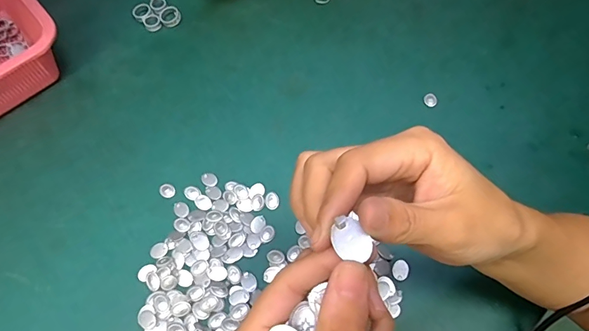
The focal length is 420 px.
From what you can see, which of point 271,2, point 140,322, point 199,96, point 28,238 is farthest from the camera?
point 271,2

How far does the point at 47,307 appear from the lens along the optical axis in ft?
1.344

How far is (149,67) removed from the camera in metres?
0.531

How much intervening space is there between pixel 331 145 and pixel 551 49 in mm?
330

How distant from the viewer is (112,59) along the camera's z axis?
540 mm

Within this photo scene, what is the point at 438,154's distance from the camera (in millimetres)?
188

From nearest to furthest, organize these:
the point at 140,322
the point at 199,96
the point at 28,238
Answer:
the point at 140,322 → the point at 28,238 → the point at 199,96

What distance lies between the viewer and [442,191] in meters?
0.190

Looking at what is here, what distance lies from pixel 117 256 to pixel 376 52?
0.390 meters

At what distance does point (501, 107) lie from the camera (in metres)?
0.497

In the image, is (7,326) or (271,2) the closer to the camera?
(7,326)

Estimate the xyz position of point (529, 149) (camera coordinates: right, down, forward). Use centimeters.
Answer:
(26.3, -1.7, 46.7)

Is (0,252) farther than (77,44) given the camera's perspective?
No

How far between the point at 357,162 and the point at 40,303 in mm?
388

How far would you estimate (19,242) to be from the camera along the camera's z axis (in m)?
0.437

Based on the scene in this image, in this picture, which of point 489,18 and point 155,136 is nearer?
point 155,136

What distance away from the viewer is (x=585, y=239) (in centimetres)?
29.4

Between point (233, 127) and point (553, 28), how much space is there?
45.4 centimetres

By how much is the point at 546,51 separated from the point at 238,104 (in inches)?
16.06

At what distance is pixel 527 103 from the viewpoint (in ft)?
1.645

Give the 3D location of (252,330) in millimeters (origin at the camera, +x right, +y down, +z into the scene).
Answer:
(-17, 69, 175)

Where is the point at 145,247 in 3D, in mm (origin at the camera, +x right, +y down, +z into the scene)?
(-154, 85, 431)

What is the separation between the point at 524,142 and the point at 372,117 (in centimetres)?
17.2
